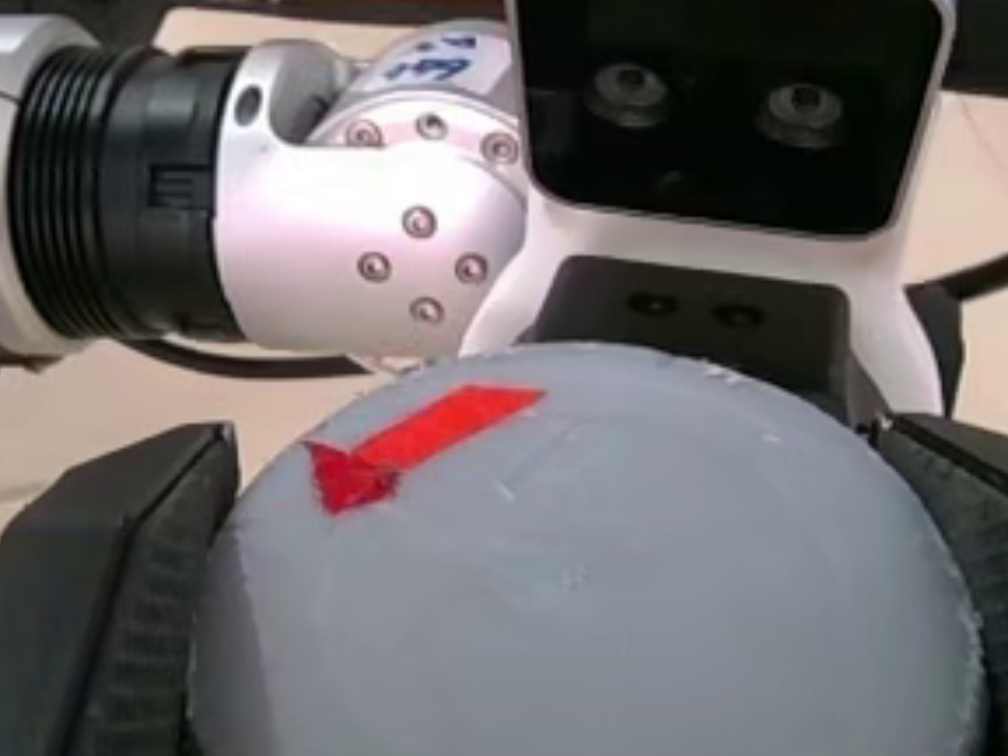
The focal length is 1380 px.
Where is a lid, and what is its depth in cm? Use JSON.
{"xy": [582, 673], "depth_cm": 7.6}
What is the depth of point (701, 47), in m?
0.13
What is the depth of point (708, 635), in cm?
7.8
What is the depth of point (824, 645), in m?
0.08
